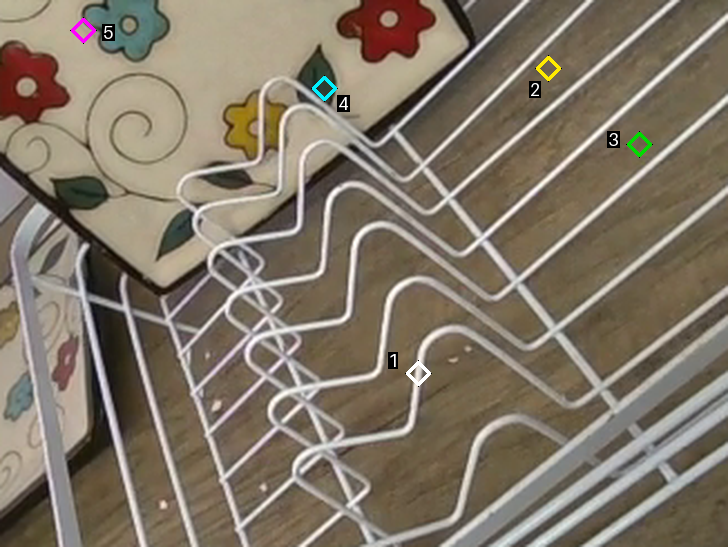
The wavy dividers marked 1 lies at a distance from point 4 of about 154 millimeters.
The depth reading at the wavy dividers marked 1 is 399 millimeters.
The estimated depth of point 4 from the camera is 447 millimeters.
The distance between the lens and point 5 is 396 millimeters.
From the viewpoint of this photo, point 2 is 431 millimeters away.
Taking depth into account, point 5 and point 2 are 220 millimeters apart.
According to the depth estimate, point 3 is 385 millimeters from the camera.
